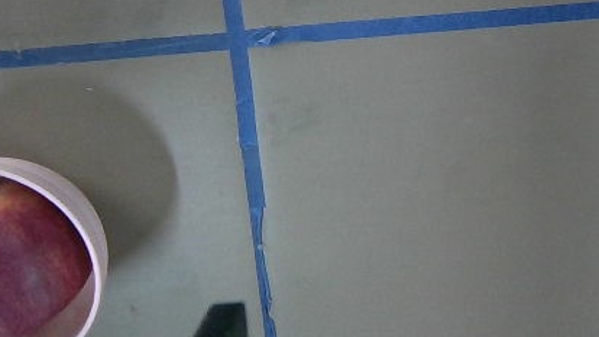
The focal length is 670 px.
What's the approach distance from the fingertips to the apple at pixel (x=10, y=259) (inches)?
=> ~6.2 in
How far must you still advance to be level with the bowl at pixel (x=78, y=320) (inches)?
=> ~7.1 in
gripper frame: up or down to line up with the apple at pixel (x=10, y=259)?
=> down
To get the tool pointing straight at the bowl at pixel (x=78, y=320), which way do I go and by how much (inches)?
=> left by 7.1 in, down by 3.6 in
